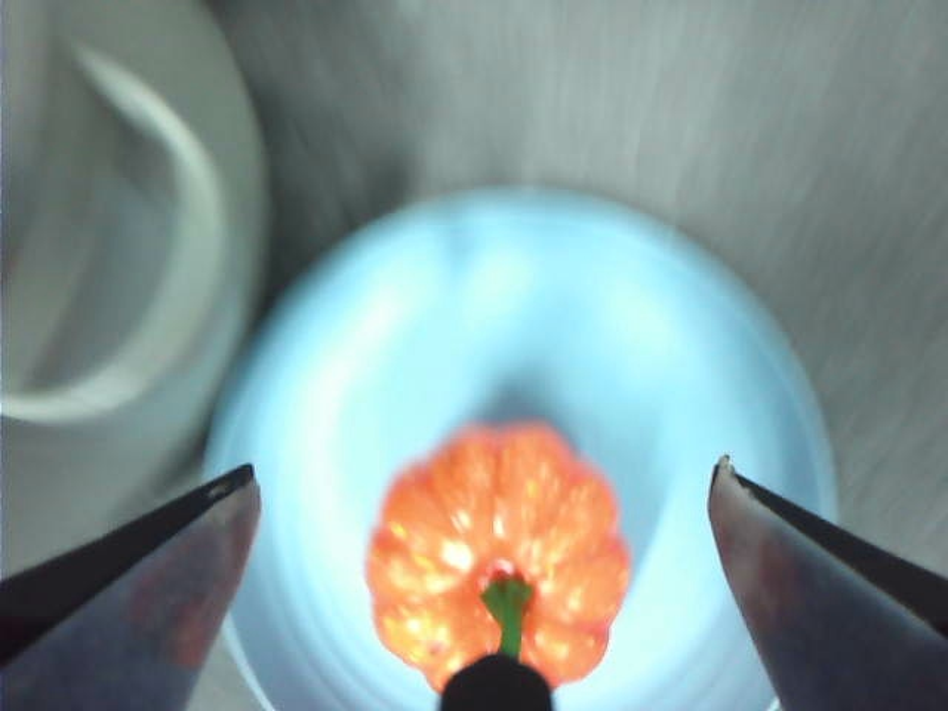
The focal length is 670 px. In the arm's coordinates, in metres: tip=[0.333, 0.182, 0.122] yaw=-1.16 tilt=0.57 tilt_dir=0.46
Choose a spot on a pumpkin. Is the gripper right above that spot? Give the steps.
Pumpkin: at (498, 551)
Going straight down, the gripper lands at: (490, 483)
Gap right in the picture ≈ 0.003 m
Gap up in the picture ≈ -0.019 m
Picture right, in the arm's axes = (cos(yaw), sin(yaw)) = (cos(-1.16), sin(-1.16)) = (0.399, -0.917)
Picture up, in the arm's axes = (-sin(yaw), cos(yaw)) = (0.917, 0.399)
Move = gap right × picture right + gap up × picture up = 0.003 × (0.399, -0.917) + (-0.019) × (0.917, 0.399) = (-0.016, -0.010) m
New position = tip + move = (0.333, 0.182) + (-0.016, -0.010) = (0.317, 0.172) m
Distance to move = √((-0.016)² + (-0.010)²) = 0.019 m
Lined up (within 0.02 m)? 0.019 < 0.02, so yes
